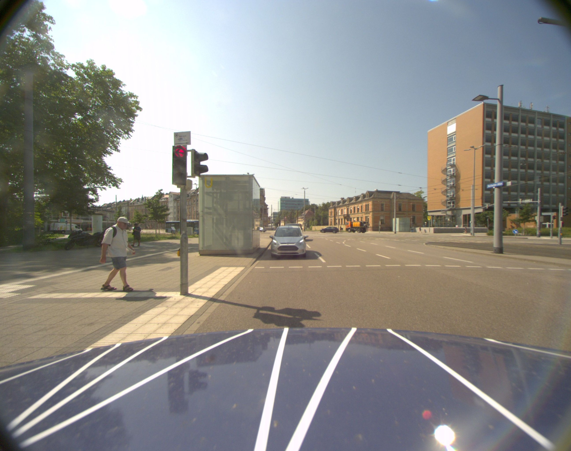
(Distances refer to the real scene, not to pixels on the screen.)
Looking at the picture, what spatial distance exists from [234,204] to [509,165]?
89.5m

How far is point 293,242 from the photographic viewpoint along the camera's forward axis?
31.1 ft

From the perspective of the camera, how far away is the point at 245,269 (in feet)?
25.2

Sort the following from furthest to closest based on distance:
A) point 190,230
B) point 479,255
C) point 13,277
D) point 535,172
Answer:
1. point 535,172
2. point 190,230
3. point 479,255
4. point 13,277

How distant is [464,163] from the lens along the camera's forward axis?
64.1m

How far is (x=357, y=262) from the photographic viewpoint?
28.1ft

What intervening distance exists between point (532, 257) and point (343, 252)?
9080 millimetres

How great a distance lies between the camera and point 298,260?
939 cm

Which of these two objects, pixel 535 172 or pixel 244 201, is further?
pixel 535 172

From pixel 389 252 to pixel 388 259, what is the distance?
310cm

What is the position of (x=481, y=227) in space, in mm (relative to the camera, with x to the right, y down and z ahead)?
(49800, -12, 51161)

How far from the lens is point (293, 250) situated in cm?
967

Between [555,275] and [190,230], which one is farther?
[190,230]

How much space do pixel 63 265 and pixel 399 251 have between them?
17.4 m

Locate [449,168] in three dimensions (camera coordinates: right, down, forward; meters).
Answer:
(56.56, -20.62, 69.55)

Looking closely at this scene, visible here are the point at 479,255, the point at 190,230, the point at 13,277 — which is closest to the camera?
the point at 13,277

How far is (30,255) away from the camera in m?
11.0

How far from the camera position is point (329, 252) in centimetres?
1226

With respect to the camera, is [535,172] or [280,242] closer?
[280,242]

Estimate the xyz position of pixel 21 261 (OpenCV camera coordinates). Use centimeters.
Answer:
(-1181, 152, 894)

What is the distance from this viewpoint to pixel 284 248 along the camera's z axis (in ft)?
29.8

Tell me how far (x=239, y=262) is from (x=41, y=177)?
21.0 meters

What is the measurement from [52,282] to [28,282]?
626 mm
